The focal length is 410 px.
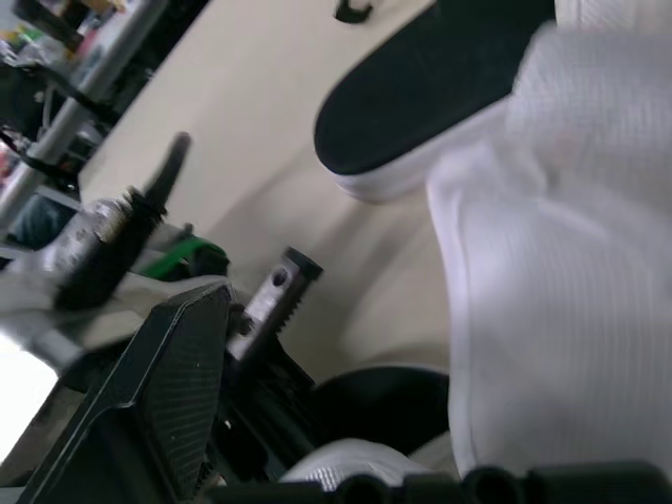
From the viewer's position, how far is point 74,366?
85 millimetres

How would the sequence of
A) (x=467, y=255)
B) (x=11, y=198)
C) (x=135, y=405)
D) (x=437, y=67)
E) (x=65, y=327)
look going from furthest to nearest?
1. (x=11, y=198)
2. (x=437, y=67)
3. (x=467, y=255)
4. (x=65, y=327)
5. (x=135, y=405)

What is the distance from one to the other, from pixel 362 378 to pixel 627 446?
8.3 cm

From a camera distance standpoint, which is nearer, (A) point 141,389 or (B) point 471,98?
(A) point 141,389

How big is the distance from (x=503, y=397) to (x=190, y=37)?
1.918ft

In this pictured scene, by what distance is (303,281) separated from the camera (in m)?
0.135

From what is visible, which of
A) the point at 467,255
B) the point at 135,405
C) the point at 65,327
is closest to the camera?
the point at 135,405

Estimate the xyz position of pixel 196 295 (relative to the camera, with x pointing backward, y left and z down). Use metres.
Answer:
(-0.087, 0.030, 0.009)

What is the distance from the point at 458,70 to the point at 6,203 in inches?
48.30

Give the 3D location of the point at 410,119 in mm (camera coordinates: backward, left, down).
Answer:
(-182, -32, -60)

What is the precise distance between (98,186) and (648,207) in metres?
0.553

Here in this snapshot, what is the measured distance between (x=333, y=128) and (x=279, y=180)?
0.062 metres

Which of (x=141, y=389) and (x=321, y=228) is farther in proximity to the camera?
(x=321, y=228)

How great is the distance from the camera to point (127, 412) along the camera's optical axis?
0.194 feet

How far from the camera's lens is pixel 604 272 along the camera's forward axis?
114mm

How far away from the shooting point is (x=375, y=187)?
190 mm

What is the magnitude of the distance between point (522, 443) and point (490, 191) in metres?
0.079

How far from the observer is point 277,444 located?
0.138 meters

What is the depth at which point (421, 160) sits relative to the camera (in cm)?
17.7

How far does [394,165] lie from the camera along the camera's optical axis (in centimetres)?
18.1

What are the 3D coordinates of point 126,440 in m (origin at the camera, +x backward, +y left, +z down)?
(-0.061, 0.032, 0.028)

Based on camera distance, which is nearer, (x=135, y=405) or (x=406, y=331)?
(x=135, y=405)

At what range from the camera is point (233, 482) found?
0.122 meters
